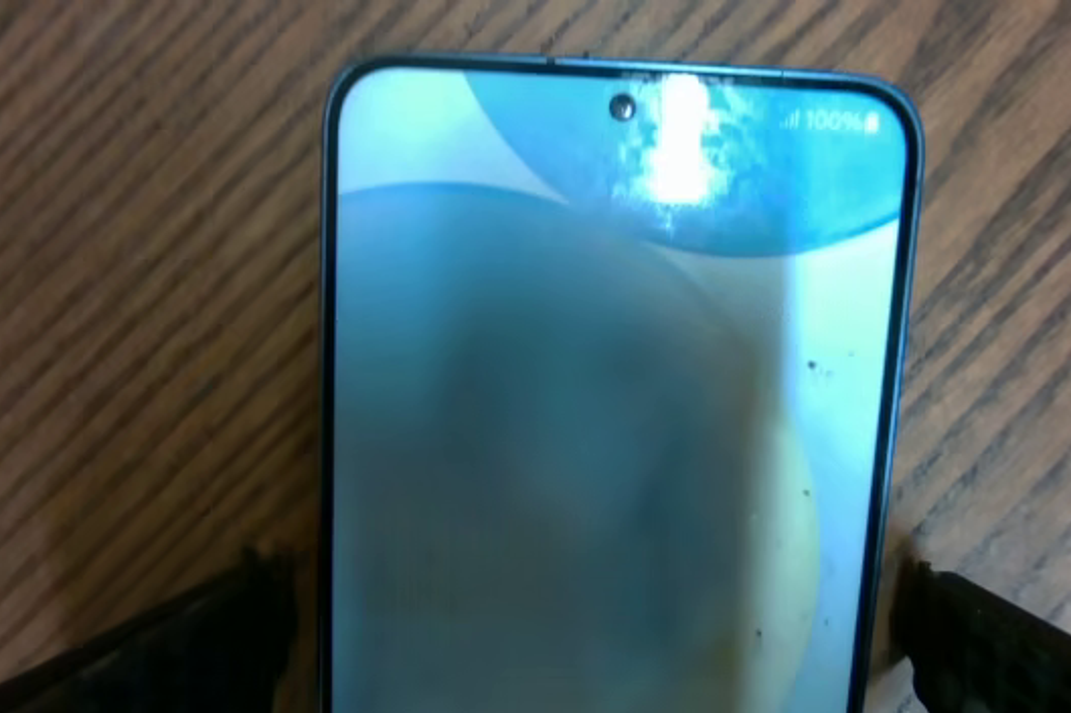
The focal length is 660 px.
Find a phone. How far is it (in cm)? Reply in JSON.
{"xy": [622, 229], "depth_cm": 8.3}
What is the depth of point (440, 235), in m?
0.084
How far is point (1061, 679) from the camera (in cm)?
6.6
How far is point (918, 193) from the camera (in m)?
0.086
